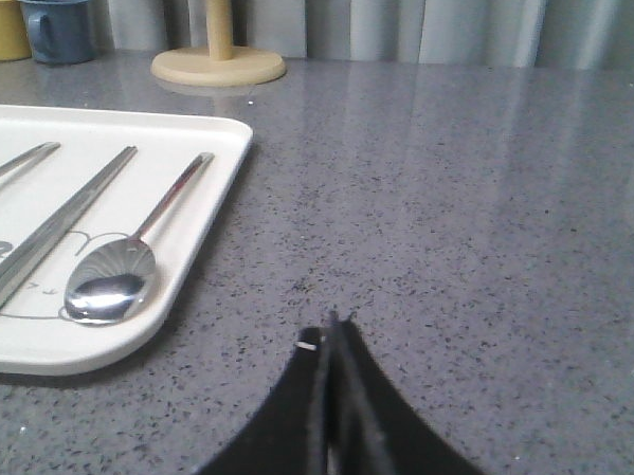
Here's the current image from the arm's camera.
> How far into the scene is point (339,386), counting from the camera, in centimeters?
That's 8.8cm.
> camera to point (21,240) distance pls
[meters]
Its depth is about 0.279m.
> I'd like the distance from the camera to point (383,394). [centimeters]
8.3cm from the camera.
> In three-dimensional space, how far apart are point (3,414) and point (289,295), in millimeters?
~117mm
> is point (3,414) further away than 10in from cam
No
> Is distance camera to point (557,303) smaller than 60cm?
Yes
